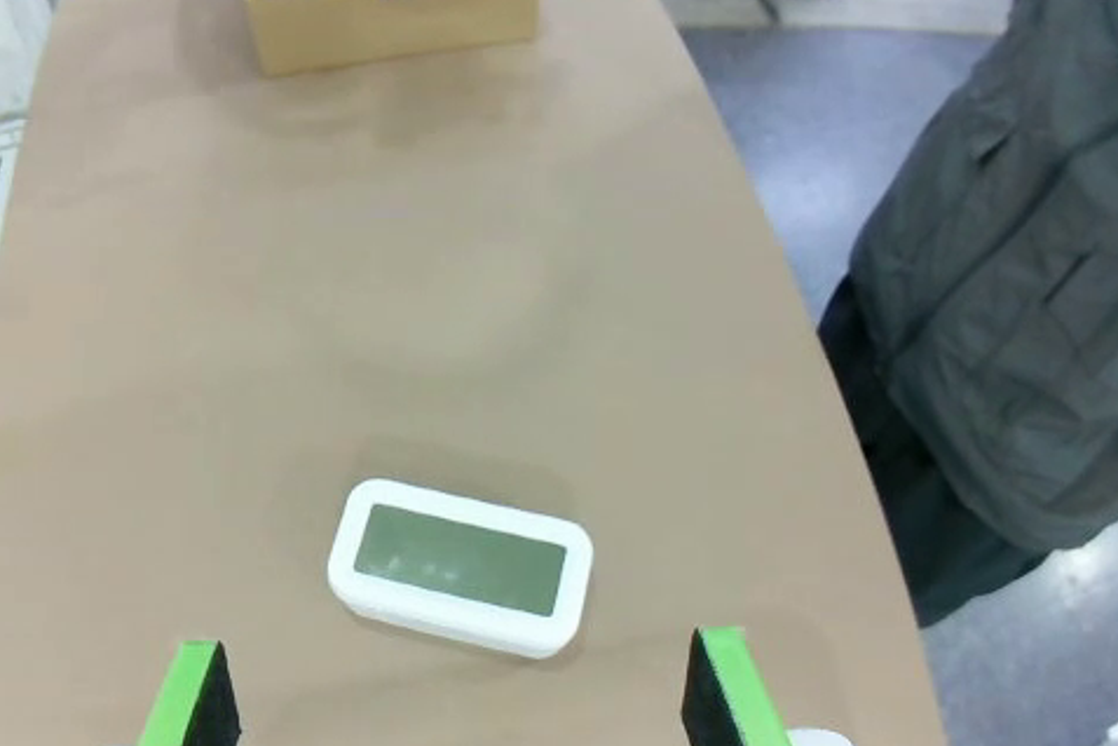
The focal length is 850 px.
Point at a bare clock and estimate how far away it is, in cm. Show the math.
Pixel: (462, 568)
Endpoints: (336, 538), (585, 597)
Apparent size = √((585 − 336)² + (597 − 538)²) = 256 px
Physical size ≈ 13.6 cm
Depth = focal length × physical size / apparent size = 850 × 13.6 / 256 = 45.2 cm
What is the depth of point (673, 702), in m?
0.45
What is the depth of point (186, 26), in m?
0.74
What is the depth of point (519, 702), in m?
0.45
